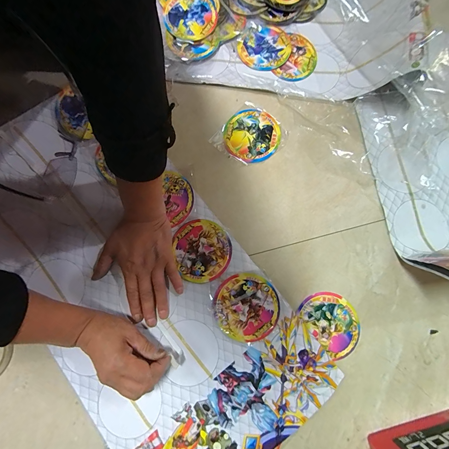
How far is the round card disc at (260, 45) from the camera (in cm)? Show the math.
Edges: (236, 48), (291, 48)
Physical span: about 10.2 cm
Span in pixels = 291 - 236 = 55 px
Focal length: about 250 px
Depth = focal length * physical span / span in pixels = 250 * 10.2 / 55 = 46.4 cm
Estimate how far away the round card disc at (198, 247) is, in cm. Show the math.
Edges: (202, 219), (202, 283)
Physical span: about 10.1 cm
Span in pixels = 283 - 219 = 64 px
Depth = focal length * physical span / span in pixels = 250 * 10.1 / 64 = 39.5 cm
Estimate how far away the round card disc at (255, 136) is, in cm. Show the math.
Edges: (222, 136), (281, 136)
Physical span: about 10.2 cm
Span in pixels = 281 - 222 = 59 px
Depth = focal length * physical span / span in pixels = 250 * 10.2 / 59 = 43.2 cm
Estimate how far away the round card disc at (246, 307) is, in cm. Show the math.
Edges: (246, 272), (246, 343)
Physical span: about 10.6 cm
Span in pixels = 343 - 272 = 71 px
Depth = focal length * physical span / span in pixels = 250 * 10.6 / 71 = 37.3 cm
